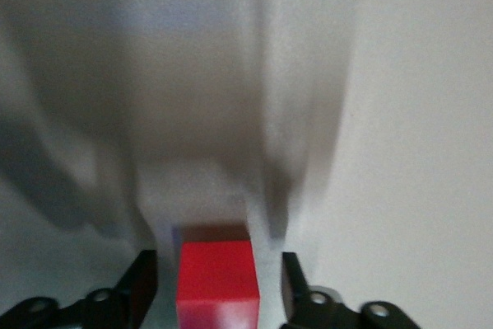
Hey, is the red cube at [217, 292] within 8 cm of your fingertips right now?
yes
